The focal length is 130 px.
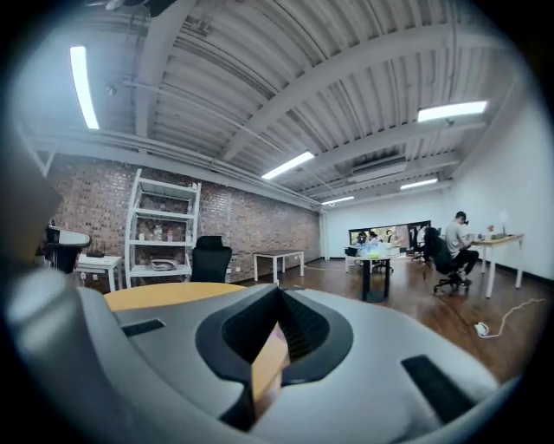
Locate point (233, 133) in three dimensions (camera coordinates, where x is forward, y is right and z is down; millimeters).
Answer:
(1956, -721, -1507)

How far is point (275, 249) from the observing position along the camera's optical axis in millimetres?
3663

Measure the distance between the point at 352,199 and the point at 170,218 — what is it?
5317mm

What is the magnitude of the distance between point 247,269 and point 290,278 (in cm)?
108.6

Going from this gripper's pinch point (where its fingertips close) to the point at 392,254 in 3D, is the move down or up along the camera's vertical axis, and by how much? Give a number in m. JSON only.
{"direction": "down", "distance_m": 0.380}

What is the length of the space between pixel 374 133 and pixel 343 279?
3.088 metres

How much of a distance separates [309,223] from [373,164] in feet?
10.533

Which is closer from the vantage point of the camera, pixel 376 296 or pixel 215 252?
pixel 215 252

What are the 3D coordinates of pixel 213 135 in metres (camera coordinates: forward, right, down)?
(1.947, -1.086, -1.496)

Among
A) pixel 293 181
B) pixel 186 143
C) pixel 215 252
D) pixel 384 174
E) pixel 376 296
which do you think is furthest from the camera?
pixel 293 181

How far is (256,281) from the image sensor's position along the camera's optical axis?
2864 millimetres

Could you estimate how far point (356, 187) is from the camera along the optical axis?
157.57 inches

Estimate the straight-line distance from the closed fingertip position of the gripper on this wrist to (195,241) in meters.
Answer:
1.936

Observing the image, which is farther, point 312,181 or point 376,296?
point 312,181

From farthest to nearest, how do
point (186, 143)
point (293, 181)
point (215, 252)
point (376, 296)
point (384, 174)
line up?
1. point (293, 181)
2. point (384, 174)
3. point (186, 143)
4. point (376, 296)
5. point (215, 252)

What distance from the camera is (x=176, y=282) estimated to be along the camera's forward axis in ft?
5.878

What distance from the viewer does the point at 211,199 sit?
2516 mm

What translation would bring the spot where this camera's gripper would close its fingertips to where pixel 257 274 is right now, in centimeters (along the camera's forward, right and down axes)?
(298.6, -43.3, 126.0)

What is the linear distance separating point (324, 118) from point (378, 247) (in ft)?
6.689

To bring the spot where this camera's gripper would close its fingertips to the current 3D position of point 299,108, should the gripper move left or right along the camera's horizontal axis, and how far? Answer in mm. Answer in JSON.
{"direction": "right", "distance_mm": 355}

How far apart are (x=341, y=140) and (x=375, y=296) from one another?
278.2 cm

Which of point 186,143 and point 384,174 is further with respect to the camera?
point 384,174

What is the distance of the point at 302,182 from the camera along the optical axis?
13.181ft

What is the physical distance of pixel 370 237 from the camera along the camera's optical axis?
3256 millimetres

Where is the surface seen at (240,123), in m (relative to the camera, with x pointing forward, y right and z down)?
(1.764, -0.555, -1.538)

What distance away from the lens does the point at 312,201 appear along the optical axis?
479.2 centimetres

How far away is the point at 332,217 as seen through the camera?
5.279m
